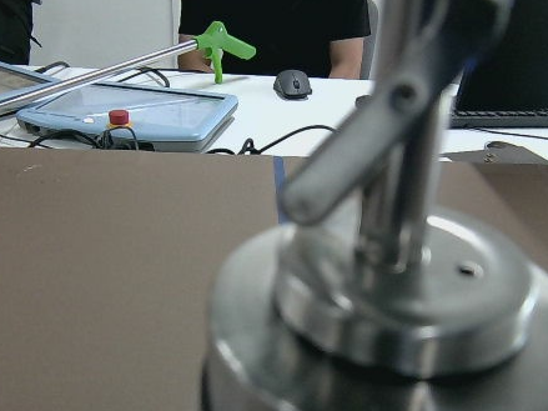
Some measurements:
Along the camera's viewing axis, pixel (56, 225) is 0.455m out.
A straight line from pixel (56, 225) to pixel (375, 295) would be 0.383m long.
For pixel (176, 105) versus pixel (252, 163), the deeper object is pixel (176, 105).
